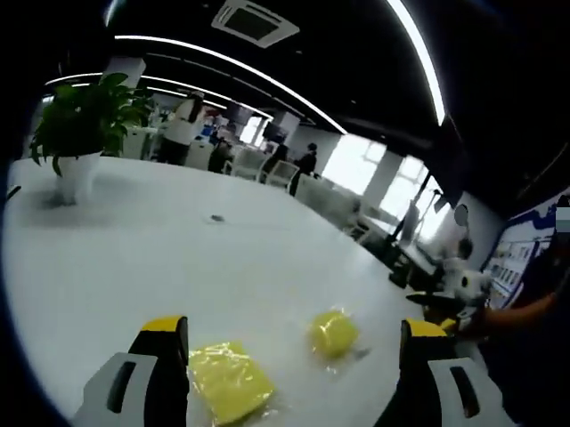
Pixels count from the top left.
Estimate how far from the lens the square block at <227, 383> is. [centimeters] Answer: 13.1 cm
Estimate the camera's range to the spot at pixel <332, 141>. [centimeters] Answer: 517.8 cm
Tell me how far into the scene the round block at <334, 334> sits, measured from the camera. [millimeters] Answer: 265 mm
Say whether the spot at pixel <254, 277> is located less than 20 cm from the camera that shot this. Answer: no
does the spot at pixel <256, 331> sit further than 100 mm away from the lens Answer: yes
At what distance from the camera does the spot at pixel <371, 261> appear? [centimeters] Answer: 78.9 cm
